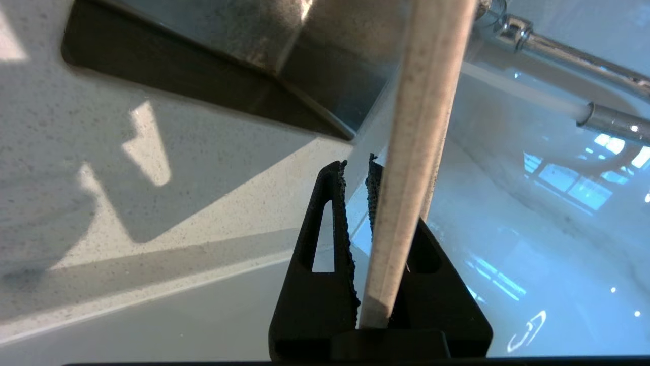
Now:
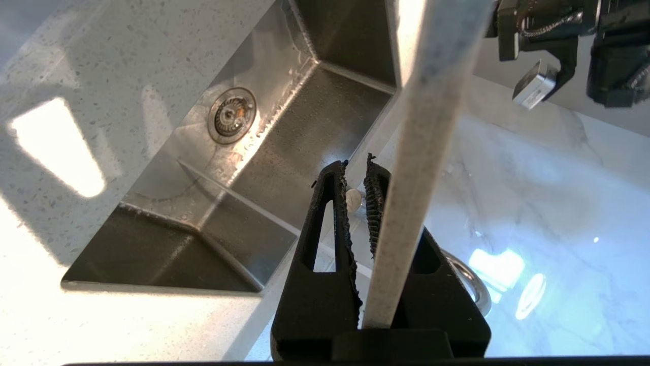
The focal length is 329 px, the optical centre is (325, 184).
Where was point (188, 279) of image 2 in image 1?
[262, 110]
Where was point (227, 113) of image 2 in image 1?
out of view
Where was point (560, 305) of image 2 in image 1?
out of view
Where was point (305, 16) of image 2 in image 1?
out of view
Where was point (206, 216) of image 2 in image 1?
[283, 59]
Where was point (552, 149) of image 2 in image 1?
out of view
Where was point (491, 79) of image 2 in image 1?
out of view
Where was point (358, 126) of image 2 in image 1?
out of view
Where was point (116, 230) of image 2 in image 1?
[170, 52]
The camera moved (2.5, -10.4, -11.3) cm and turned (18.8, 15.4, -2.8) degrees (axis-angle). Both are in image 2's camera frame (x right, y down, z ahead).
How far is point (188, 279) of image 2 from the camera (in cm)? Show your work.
Match in image 1: (262, 110)
Lens distortion: small
With the camera's turn undone = (262, 110) rotated by (-18.8, -15.4, 2.8) degrees = (166, 213)
Shift in y = 213 - 279 = -66 px
Pixels from centre = 213 - 184 = 29 px
Depth = (focal length * move down - pixels from centre * move ahead) / shift = (329 * (-10.4) - 29 * (-11.3)) / (-66) = (-3421.6 - (-327.7)) / (-66) = -3093.9 / (-66) = 46.9 cm
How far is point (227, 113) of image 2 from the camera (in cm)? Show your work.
Match in image 1: out of view, so can't triangulate
Depth ~ 62.7 cm
